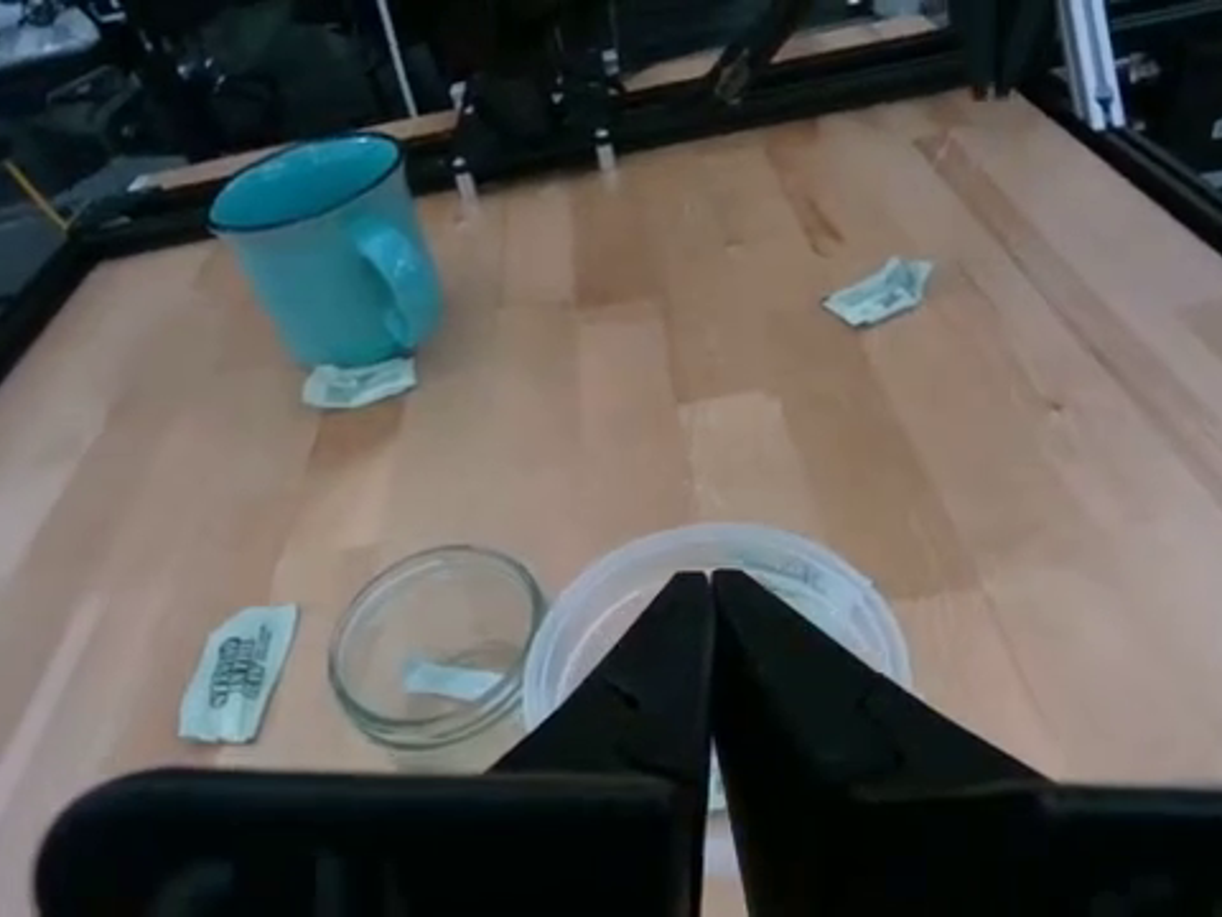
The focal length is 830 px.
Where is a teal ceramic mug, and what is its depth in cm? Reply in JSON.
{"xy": [314, 217], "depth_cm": 39.9}
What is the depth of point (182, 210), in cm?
65.1
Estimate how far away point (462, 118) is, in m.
0.621
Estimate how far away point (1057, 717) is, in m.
0.257
